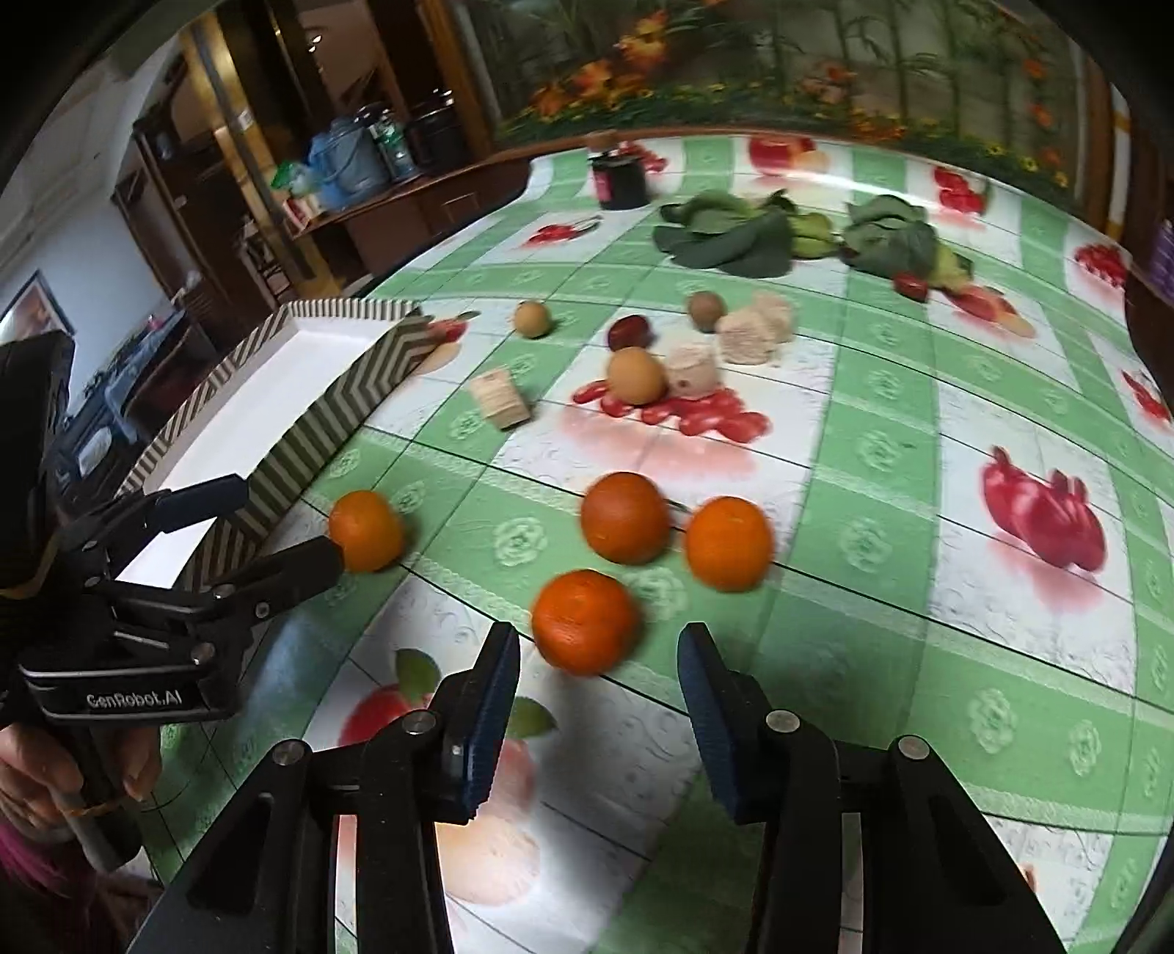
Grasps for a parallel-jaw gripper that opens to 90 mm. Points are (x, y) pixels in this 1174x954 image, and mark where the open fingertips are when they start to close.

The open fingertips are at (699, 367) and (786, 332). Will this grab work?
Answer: No

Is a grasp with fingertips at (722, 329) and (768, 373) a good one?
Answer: Yes

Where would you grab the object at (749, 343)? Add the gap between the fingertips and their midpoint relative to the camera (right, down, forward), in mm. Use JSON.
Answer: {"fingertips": [[689, 341], [802, 357]], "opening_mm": 60, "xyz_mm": [79, -89, 210]}

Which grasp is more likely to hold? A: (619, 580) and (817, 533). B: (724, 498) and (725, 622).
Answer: B

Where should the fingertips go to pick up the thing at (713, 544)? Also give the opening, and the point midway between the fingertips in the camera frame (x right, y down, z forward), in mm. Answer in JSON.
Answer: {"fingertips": [[712, 474], [731, 659]], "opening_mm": 73, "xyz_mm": [45, 12, 150]}

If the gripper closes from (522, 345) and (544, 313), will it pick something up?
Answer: Yes

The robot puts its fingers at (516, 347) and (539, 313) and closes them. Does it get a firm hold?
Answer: Yes

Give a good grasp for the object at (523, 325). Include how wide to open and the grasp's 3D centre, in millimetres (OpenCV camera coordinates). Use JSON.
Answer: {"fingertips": [[506, 332], [564, 324]], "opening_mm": 39, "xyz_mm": [-35, -120, 261]}

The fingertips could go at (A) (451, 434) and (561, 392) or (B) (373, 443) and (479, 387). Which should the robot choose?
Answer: A

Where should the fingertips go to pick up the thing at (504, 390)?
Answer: [[465, 429], [546, 398]]

